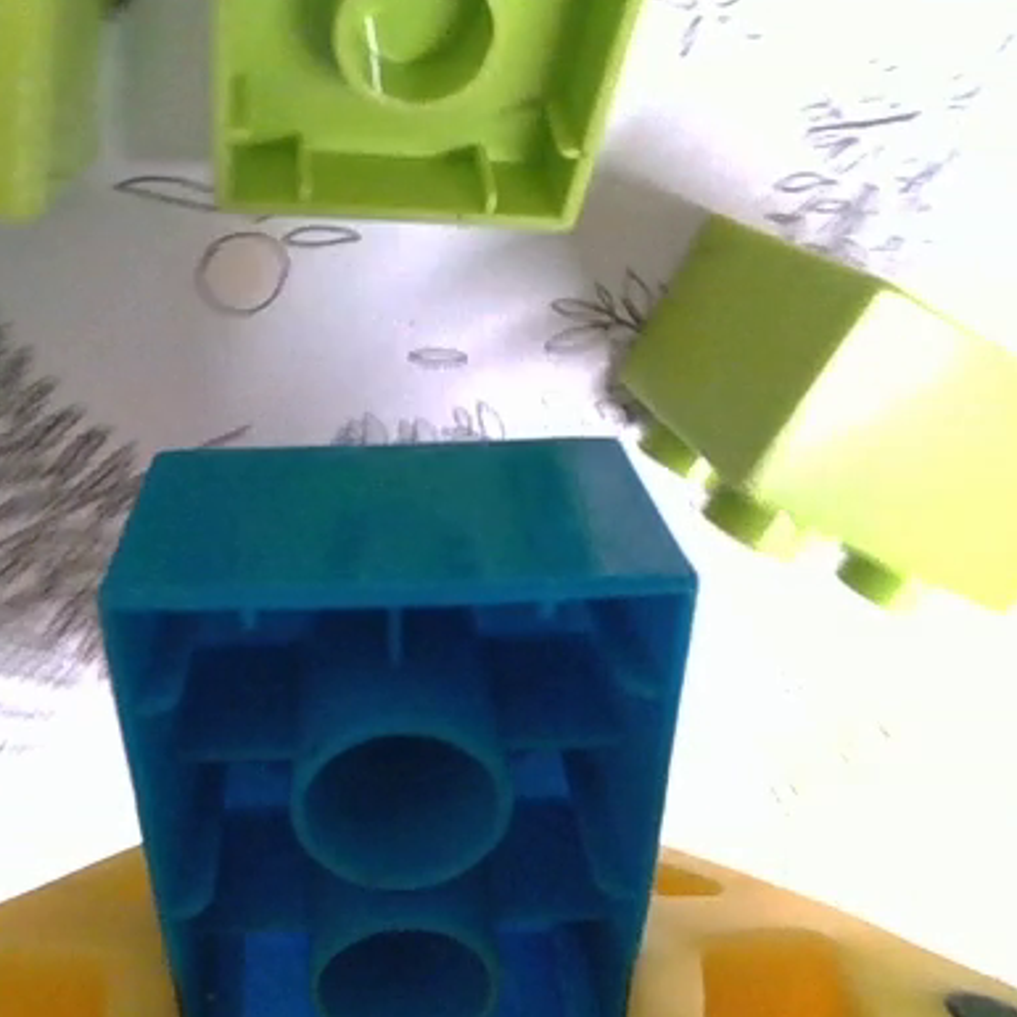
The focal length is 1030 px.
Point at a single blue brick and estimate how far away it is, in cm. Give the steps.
Location: (400, 722)
Edge pixels: (136, 791), (666, 791)
Size in the image = 666 - 136 = 530 px
Actual size: about 3.1 cm
Distance from the camera = focal length * actual size / size in the image = 1030 * 3.1 / 530 = 6.0 cm
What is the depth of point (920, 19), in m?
0.10
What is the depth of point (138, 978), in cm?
6.8
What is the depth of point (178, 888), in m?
0.06
